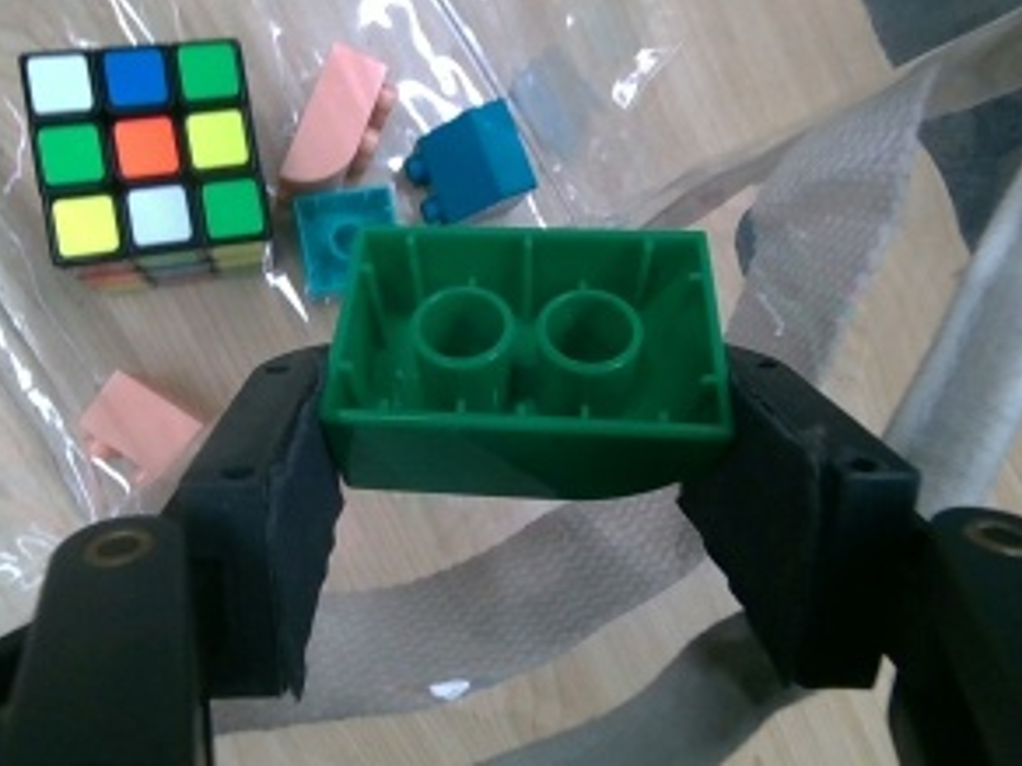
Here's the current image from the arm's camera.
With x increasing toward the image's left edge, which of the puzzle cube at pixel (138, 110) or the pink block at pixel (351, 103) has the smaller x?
the pink block
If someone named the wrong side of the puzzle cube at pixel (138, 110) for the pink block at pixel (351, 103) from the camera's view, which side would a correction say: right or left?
right
